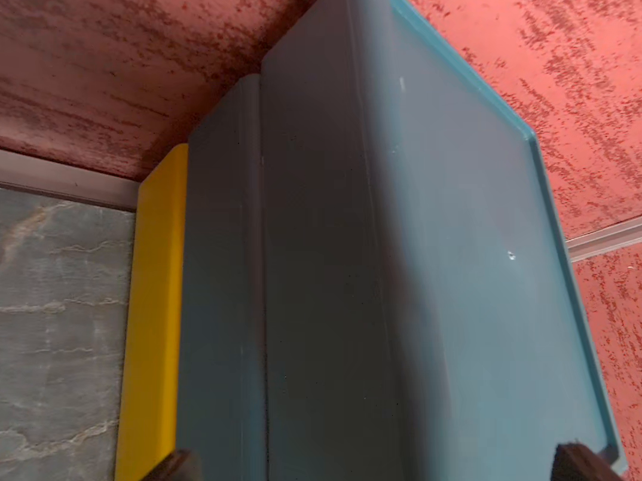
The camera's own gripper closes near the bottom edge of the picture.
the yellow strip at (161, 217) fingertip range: 20.5 cm.
